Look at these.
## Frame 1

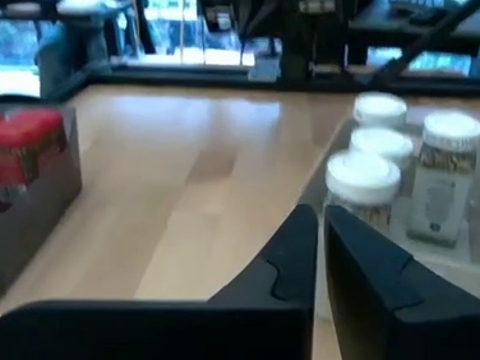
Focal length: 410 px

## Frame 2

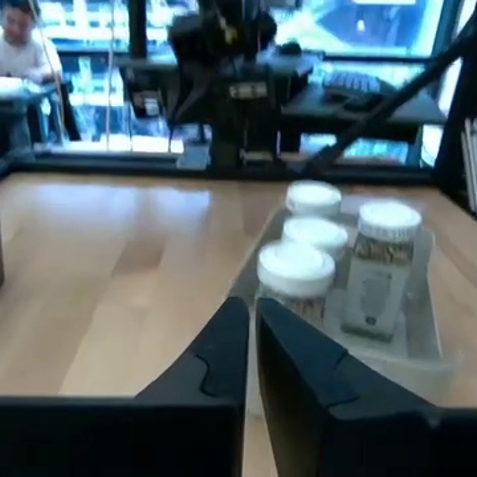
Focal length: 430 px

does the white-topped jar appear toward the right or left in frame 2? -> right
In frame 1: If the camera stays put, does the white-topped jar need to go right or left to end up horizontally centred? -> left
